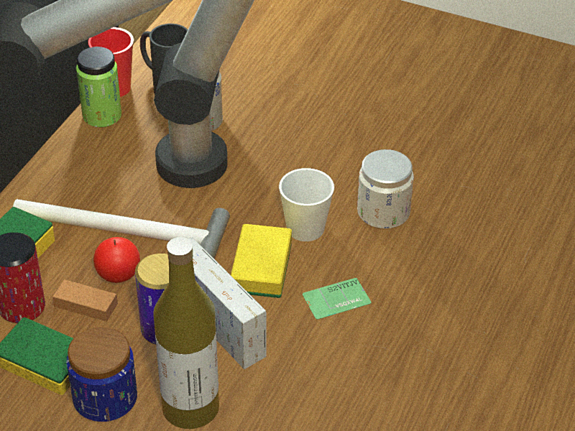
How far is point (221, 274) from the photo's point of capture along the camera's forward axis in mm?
1852

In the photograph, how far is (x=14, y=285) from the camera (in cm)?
185.3

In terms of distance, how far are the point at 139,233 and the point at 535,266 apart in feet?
1.923

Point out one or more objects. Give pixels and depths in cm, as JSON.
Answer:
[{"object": "box", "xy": [85, 300], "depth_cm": 191.3}, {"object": "jar", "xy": [98, 87], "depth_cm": 215.4}]

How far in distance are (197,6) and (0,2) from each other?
13.74 inches

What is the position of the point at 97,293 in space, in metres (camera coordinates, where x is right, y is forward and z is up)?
(-0.268, 1.923, -0.110)

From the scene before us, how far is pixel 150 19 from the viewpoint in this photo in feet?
11.606

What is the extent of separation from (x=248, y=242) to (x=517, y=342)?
1.350ft

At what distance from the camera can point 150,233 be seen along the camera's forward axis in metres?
2.018

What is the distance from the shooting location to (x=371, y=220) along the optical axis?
2043 mm

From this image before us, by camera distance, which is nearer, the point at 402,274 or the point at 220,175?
the point at 402,274

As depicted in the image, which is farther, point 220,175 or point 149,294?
point 220,175

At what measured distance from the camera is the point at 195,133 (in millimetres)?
2066

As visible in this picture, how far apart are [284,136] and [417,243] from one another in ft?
1.028

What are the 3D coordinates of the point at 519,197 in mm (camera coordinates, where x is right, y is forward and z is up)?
(358, 2106, 28)

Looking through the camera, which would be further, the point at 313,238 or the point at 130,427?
the point at 313,238

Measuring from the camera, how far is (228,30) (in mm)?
1927

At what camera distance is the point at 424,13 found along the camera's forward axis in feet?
8.054
